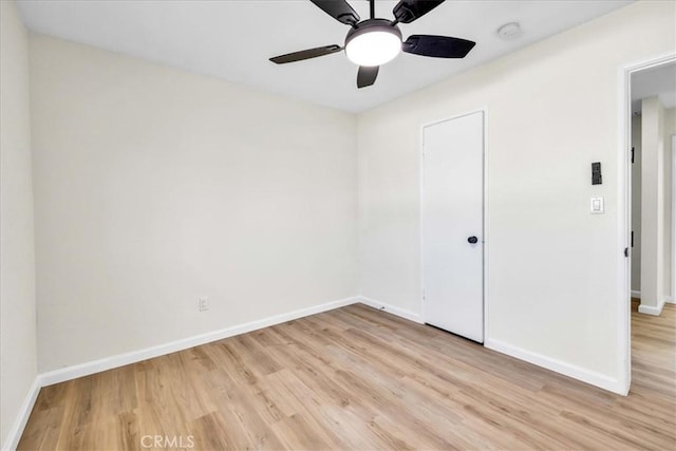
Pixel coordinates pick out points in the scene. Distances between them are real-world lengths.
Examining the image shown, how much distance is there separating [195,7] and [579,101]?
267cm

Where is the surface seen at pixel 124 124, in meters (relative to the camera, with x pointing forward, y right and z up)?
(2.49, -1.74, 0.82)

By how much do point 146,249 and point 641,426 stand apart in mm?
3585

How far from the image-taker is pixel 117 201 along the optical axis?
2467mm

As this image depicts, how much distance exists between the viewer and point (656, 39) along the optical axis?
1.87m

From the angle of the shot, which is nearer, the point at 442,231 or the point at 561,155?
the point at 561,155

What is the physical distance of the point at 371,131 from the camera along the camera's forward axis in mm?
3895

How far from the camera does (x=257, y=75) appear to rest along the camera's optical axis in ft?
9.45

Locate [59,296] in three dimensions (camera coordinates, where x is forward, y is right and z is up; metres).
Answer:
(2.26, -2.05, -0.52)

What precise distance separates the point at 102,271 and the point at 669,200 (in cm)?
619

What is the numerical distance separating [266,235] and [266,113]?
4.28 feet

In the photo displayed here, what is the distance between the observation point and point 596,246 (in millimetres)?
2127

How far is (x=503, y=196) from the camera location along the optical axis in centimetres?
262

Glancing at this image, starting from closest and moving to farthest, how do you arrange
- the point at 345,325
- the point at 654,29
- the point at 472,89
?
the point at 654,29
the point at 472,89
the point at 345,325

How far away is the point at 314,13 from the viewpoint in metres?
1.99

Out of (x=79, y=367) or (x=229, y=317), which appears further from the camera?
(x=229, y=317)

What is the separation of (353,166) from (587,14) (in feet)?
8.52

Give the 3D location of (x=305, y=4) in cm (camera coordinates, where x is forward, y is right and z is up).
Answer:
(191, -20, 138)

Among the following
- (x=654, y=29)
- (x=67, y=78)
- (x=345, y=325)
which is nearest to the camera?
(x=654, y=29)

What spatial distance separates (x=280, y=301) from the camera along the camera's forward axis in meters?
3.43

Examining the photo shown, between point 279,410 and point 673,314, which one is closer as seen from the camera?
point 279,410

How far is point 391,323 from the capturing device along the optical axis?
3371 mm

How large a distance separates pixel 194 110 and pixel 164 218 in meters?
1.03
